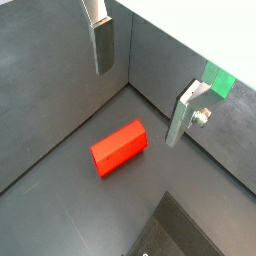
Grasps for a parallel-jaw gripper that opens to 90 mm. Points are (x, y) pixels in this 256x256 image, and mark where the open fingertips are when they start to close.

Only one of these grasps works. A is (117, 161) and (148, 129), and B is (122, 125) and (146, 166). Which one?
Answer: B

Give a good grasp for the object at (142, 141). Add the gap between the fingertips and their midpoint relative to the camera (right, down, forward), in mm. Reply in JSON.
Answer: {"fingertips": [[114, 130], [134, 174]], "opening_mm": 84, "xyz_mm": [-2, 32, 308]}

